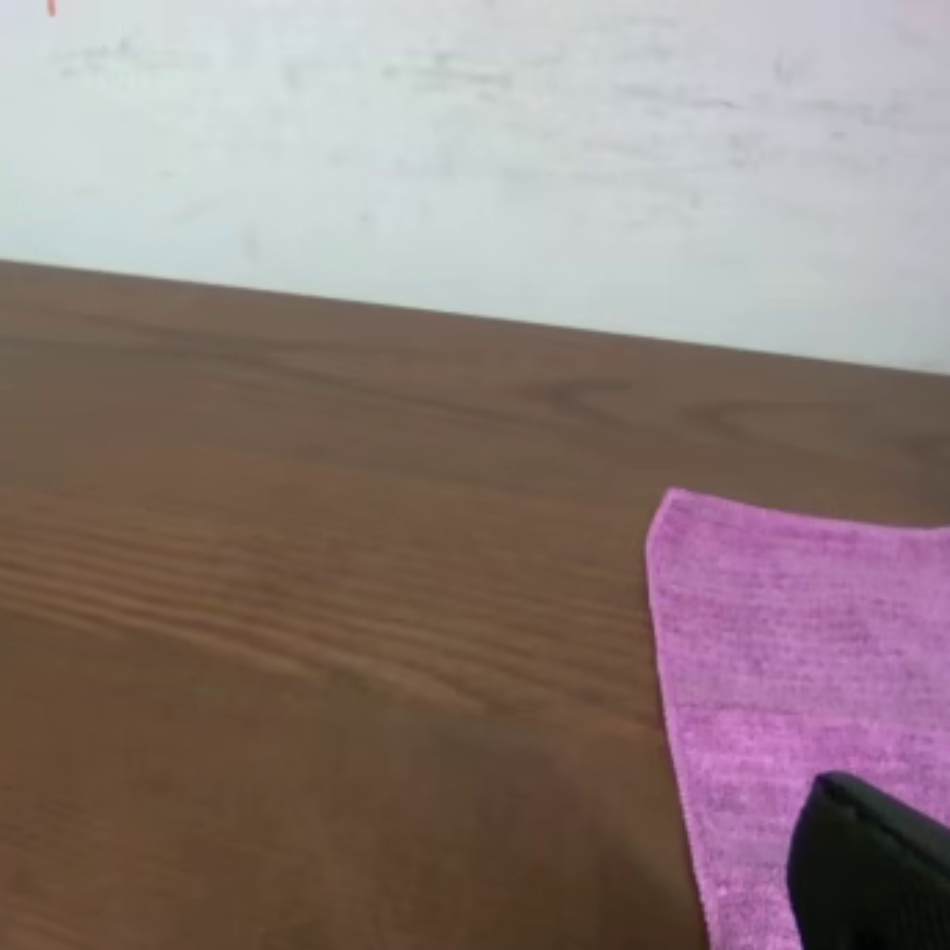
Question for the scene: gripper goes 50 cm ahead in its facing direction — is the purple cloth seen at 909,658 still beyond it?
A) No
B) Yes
A)
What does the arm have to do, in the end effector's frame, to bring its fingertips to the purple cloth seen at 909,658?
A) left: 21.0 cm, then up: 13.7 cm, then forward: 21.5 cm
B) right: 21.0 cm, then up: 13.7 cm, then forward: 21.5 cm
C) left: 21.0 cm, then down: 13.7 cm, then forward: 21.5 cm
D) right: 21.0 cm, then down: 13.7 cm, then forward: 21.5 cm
D)
